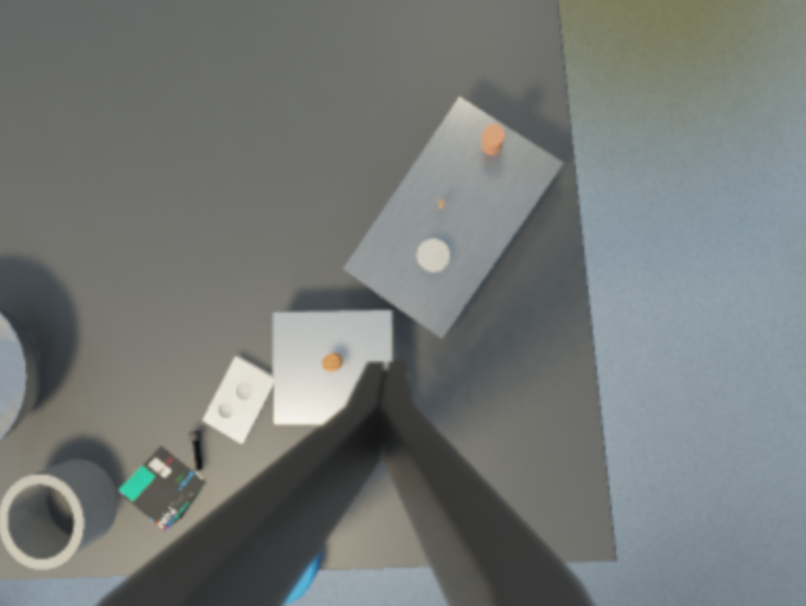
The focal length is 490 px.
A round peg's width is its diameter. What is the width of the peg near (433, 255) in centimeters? 3
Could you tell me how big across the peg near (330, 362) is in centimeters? 2
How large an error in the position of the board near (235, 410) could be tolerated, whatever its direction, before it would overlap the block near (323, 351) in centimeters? 1
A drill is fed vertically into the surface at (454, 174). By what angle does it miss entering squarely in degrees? 0
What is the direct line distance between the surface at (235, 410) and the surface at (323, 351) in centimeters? 13
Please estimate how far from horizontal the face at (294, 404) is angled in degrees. 0
